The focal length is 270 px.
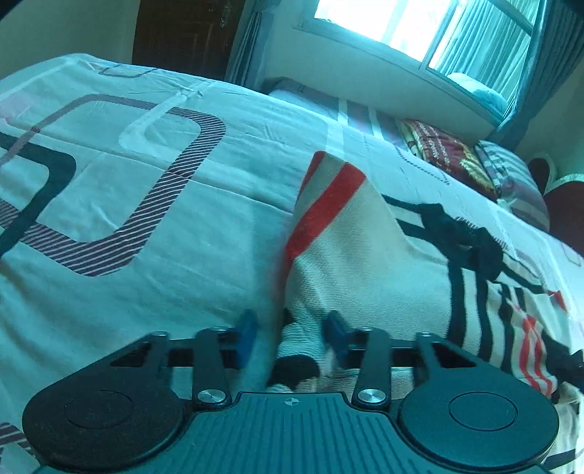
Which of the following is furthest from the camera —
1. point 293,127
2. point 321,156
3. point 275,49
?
point 275,49

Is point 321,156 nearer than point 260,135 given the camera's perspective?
Yes

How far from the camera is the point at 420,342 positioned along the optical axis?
3.56 inches

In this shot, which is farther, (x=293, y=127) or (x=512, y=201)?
(x=512, y=201)

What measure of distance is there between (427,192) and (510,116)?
189.9 centimetres

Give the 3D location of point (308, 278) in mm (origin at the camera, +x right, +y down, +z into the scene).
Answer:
(9, 14, 160)

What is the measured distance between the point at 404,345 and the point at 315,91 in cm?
171.2

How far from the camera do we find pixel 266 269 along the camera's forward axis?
7.39 inches

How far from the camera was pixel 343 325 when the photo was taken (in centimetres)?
12.5

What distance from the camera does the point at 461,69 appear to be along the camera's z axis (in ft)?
6.694

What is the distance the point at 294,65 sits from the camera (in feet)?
4.658

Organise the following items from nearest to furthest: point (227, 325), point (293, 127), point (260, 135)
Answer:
point (227, 325) → point (260, 135) → point (293, 127)

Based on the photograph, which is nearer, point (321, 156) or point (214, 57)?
point (321, 156)

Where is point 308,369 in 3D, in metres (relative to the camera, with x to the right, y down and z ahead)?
(0.007, 0.055, 0.122)

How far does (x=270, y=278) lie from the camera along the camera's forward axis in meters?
0.184

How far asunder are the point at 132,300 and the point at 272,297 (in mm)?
89

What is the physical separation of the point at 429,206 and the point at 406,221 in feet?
0.188

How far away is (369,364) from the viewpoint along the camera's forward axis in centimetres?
8.0

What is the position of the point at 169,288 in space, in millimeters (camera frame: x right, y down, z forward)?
(-77, 21, 156)

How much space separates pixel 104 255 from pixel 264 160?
17.5 centimetres

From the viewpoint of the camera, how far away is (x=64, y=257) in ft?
0.448

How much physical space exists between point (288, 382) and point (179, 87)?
0.404m

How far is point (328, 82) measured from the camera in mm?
1486
